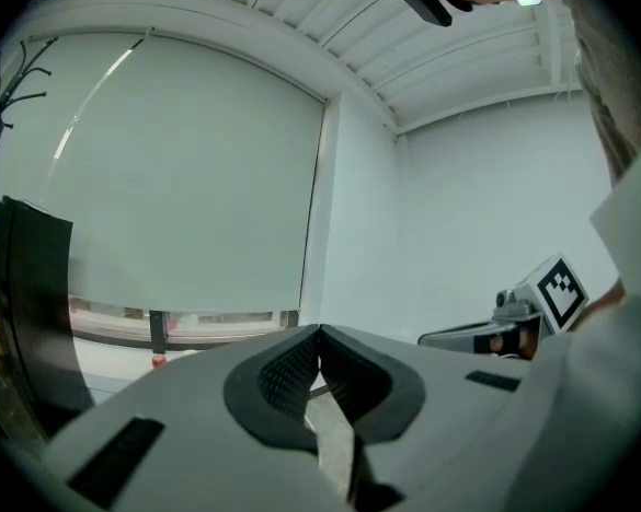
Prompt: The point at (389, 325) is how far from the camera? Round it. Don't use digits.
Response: one hundred fifty-eight centimetres

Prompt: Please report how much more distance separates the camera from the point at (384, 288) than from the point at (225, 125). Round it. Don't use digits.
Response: seventy-one centimetres

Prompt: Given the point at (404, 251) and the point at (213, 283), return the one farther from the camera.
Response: the point at (404, 251)

